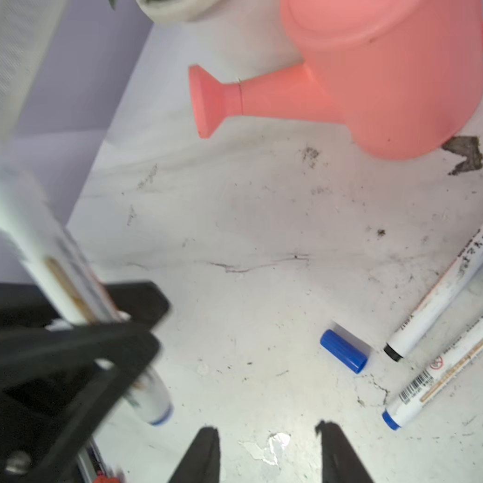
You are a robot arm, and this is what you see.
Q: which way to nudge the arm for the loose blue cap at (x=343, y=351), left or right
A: right
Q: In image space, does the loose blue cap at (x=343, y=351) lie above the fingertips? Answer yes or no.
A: yes
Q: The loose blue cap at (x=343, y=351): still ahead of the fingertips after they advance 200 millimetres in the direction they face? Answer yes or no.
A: no
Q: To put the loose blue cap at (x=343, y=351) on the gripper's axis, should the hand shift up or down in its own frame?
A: down
